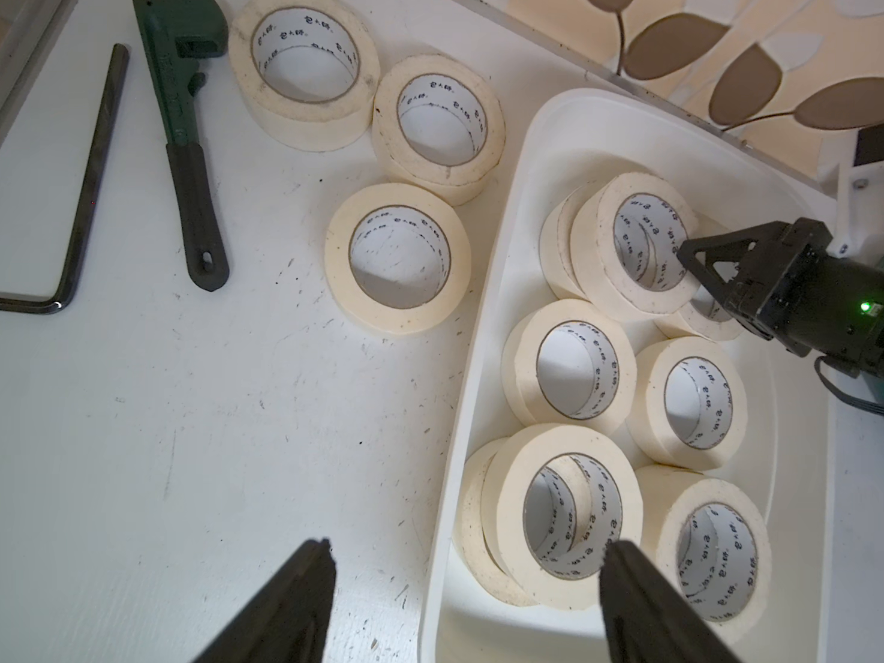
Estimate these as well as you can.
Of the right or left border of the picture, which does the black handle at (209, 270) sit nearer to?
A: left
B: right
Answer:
A
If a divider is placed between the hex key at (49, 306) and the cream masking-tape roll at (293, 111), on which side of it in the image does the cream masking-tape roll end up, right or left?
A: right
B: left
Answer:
A
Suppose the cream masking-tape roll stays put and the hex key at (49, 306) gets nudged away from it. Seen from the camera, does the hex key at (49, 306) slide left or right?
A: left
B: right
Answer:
A
